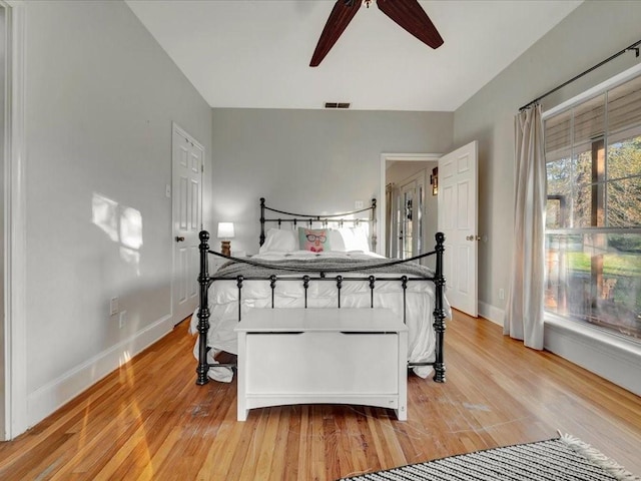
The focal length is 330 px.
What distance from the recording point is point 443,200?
4.45m

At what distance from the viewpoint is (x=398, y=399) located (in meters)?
1.62

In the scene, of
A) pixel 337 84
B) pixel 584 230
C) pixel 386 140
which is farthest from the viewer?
pixel 386 140

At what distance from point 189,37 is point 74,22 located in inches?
43.7

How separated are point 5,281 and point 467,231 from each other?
12.8 ft

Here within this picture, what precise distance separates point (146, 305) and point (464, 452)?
2.44 m

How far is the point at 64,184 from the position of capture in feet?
5.94

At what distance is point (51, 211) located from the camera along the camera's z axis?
5.62 feet

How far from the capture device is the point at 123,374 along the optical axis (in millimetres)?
2207

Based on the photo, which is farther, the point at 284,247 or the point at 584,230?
the point at 284,247

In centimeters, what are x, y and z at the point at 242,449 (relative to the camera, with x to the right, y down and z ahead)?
(-33, 90, 142)

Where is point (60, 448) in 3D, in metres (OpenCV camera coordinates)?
(-1.11, 0.89, 1.42)

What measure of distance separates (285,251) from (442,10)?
2.57 m

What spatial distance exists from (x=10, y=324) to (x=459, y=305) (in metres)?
4.04

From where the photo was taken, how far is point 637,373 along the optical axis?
6.37 ft

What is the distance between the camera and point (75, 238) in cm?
189

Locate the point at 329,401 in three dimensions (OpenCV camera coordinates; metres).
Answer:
(0.04, 0.79, 1.62)

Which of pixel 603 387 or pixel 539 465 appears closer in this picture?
pixel 539 465

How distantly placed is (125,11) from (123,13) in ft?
0.13

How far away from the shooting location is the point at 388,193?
26.5 feet

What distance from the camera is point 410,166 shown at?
6.53m

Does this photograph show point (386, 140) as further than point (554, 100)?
Yes

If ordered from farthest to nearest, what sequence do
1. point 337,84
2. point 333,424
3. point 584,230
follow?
point 337,84 → point 584,230 → point 333,424
